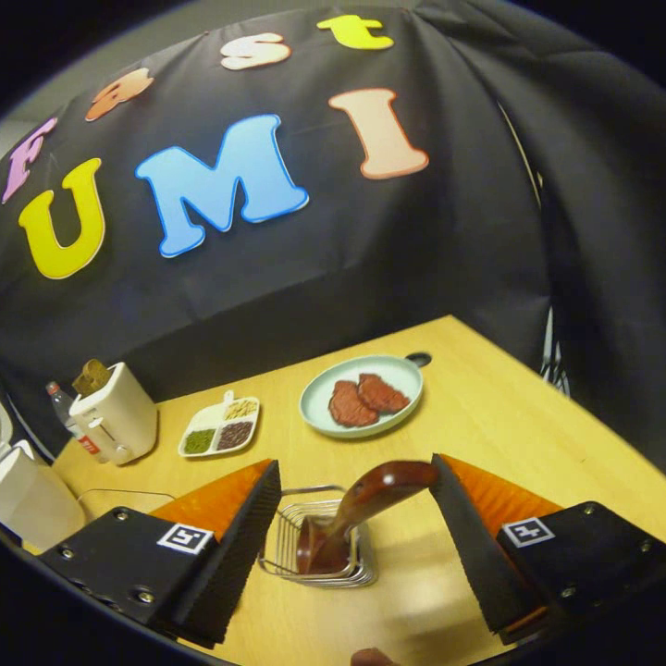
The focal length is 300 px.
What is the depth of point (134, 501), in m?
0.335
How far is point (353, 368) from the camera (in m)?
0.567
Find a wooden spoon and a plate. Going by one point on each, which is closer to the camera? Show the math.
Wooden spoon: pixel (396, 479), depth ≈ 11.5 cm
Plate: pixel (400, 373), depth ≈ 50.7 cm
Depths: 11.5 < 50.7
Closer: wooden spoon
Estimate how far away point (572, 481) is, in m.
0.219
